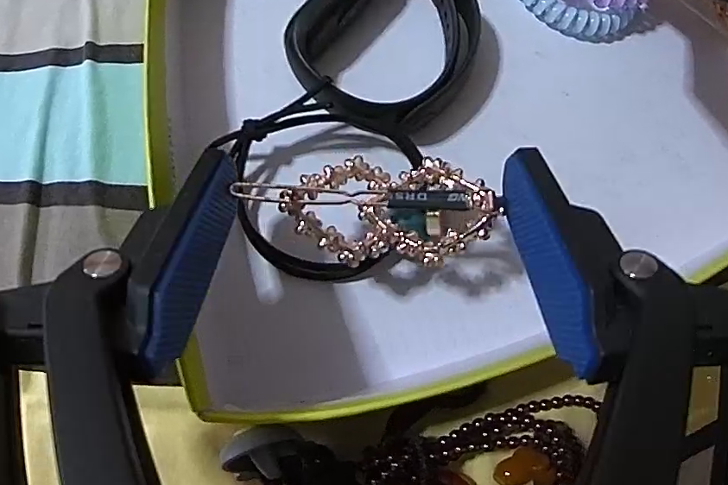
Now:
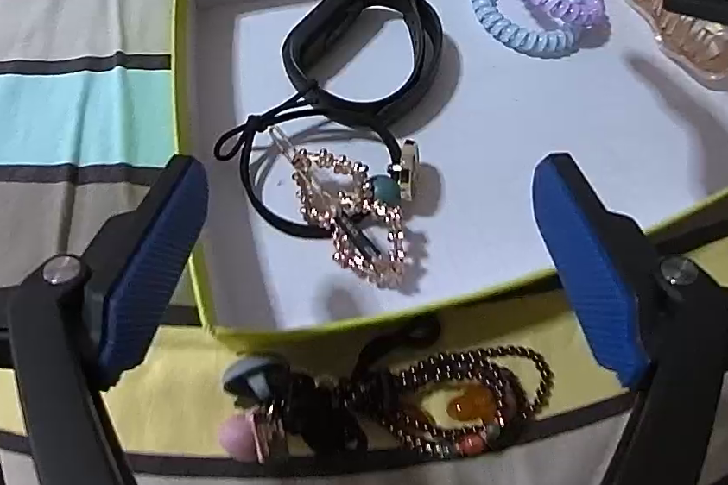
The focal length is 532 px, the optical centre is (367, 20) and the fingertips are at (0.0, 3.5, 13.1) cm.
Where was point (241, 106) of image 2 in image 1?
[234, 107]
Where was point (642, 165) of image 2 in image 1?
[702, 166]
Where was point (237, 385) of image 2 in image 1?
[238, 464]
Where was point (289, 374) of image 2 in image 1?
[302, 445]
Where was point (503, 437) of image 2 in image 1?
out of view
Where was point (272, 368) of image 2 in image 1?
[281, 445]
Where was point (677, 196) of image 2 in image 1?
out of view
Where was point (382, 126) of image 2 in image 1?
[405, 133]
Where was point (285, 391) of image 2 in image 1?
[298, 469]
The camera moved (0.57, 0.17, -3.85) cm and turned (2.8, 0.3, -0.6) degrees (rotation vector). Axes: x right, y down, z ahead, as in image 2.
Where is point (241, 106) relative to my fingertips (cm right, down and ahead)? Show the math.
Same point in image 1: (234, 107)
Lens distortion: small
Corrected for the turn = (234, 107) rotated by (-2.8, -0.3, 0.6) degrees = (229, 133)
Shift in y = 133 - 106 = 27 px
Pixels from centre = 133 - 20 = 113 px
Depth = (focal length * move down - pixels from centre * move ahead) / shift = (532 * 0.17 - 113 * (-3.85)) / 27 = (90.44 - (-435.05)) / 27 = 525.49 / 27 = 19.5 cm
Right of the camera = (x - centre x) * depth / focal length = (241 - 367) * 19.5 / 532 = -4.6 cm
Down from the camera = (y - centre y) * depth / focal length = (106 - 20) * 19.5 / 532 = 3.2 cm
From the fingertips = (right, down, depth) - fingertips = (-4.6, 3.2, 19.5) - (0.0, 3.5, 13.1) = (-4.6, -0.3, 6.4) cm
Would closing now pinch that exact spot? no
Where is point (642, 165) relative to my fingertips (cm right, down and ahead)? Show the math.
Same point in image 1: (702, 166)
Lens distortion: too large to triangulate
Estimated depth ~ 18.8 cm
Right of the camera ~ 11.1 cm
Down from the camera ~ 5.8 cm
From the fingertips = (right, down, depth) - fingertips = (11.1, 5.8, 18.8) - (0.0, 3.5, 13.1) = (11.1, 2.3, 5.7) cm
Would closing now pinch that exact spot? no
